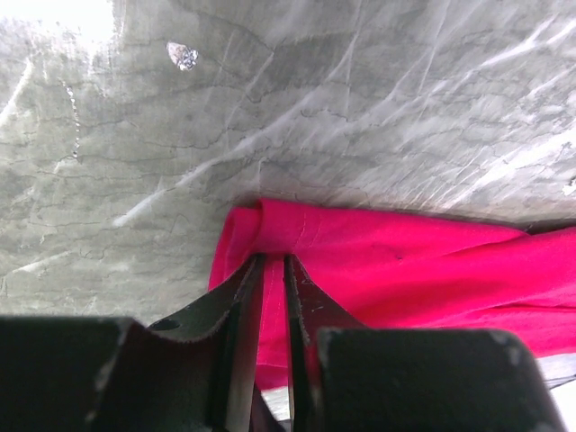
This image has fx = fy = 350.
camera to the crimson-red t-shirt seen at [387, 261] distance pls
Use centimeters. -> 16.3 centimeters.
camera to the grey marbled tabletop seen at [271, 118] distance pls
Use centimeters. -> 10.2 centimeters.
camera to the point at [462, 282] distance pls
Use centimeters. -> 19.3 centimeters.
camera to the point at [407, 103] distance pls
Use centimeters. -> 10.8 centimeters.
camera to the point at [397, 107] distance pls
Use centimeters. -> 10.8 centimeters.
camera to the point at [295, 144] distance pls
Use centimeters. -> 11.1 centimeters.
